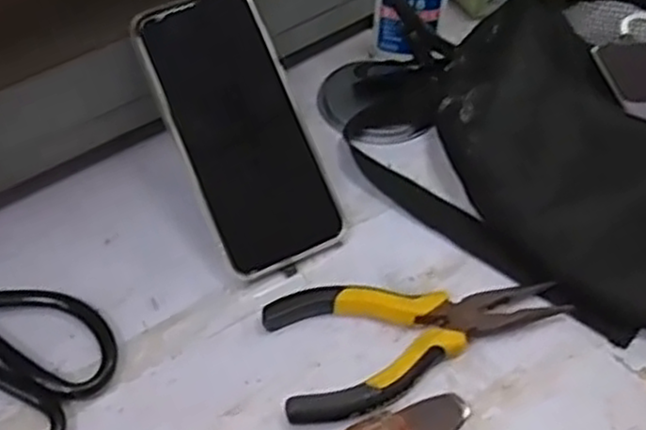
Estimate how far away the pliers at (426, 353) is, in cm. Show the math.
Edge pixels: (263, 323), (571, 307)
Real size across the view ≈ 16.1 cm
Size in pixels = √((571 − 263)² + (323 − 307)²) = 308 px
Focal length ≈ 740 px
Depth = focal length × real size ÷ size in pixels = 740 × 16.1 ÷ 308 = 38.7 cm
